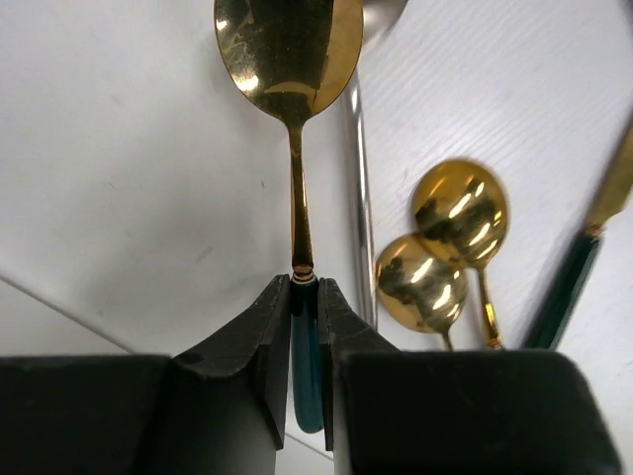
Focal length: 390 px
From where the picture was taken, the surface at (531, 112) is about 16 cm away.
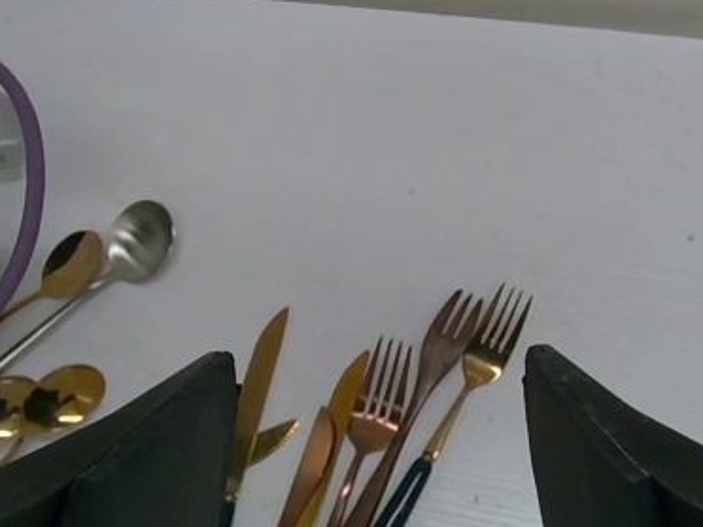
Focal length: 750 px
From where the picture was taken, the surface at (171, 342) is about 45 cm away.
